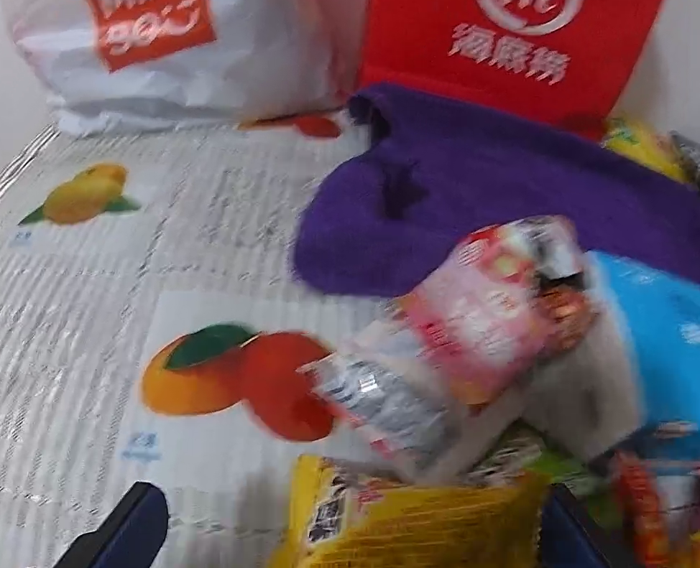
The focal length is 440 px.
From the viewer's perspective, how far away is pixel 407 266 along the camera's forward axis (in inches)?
7.72

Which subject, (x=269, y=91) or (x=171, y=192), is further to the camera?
(x=269, y=91)

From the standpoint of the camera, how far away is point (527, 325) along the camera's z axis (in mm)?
148

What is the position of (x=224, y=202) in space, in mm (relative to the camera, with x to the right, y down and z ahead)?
(-73, -49, 251)

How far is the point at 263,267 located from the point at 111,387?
0.306 feet

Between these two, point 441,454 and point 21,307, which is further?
point 21,307

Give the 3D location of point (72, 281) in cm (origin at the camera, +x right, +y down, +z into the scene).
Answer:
(-14.3, -0.7, 19.7)

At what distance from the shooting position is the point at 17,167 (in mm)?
273

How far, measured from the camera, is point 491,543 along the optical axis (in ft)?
0.291

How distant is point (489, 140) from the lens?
1.135 ft

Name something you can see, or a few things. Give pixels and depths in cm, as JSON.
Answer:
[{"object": "white MINISO bag", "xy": [150, 7], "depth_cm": 24.0}, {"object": "pink-and-white packet", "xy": [488, 309], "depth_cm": 15.1}, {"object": "yellow packet", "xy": [402, 560], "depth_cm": 9.0}, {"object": "fruit-print tablecloth", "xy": [21, 366], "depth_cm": 15.8}]

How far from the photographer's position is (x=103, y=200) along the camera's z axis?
244mm

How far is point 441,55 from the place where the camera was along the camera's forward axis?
12.59 inches

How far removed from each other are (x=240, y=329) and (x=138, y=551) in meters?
0.116

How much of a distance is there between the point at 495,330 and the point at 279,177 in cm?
18.2

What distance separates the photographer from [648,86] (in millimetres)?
404

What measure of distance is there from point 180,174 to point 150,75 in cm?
9.1

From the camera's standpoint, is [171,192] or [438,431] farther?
[171,192]
